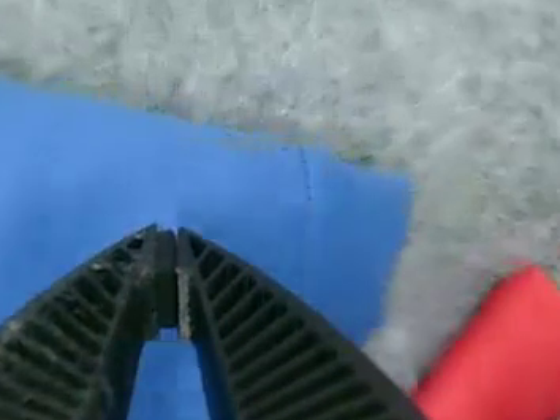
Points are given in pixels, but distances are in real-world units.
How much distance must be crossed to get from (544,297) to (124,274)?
9.0cm

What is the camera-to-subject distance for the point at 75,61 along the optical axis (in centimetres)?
14.2

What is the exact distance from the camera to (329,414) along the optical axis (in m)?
0.091

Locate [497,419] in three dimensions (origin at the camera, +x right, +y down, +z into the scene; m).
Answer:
(0.047, 0.045, 0.164)

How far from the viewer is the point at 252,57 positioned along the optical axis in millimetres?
148

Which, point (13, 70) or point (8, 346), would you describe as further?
point (13, 70)

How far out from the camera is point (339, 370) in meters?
0.098

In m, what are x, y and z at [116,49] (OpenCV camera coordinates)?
(-0.033, -0.033, 0.143)

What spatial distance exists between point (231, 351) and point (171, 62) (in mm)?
67

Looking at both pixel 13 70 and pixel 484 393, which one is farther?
pixel 484 393

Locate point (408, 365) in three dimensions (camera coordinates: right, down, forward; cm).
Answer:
(3.0, 3.7, 17.8)

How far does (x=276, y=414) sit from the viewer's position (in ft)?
0.299

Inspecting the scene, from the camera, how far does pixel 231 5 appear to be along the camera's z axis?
143 mm

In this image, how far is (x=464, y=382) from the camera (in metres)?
0.164

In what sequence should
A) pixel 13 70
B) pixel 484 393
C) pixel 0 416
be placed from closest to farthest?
1. pixel 0 416
2. pixel 13 70
3. pixel 484 393

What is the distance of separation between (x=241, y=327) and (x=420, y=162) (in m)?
0.071

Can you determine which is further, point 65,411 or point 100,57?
point 100,57

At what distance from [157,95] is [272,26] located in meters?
0.028

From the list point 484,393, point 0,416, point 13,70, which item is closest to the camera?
point 0,416

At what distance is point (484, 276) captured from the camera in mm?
173

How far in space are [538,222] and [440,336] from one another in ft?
0.114

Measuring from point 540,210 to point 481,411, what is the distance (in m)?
0.046

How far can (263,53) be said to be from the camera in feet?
0.484
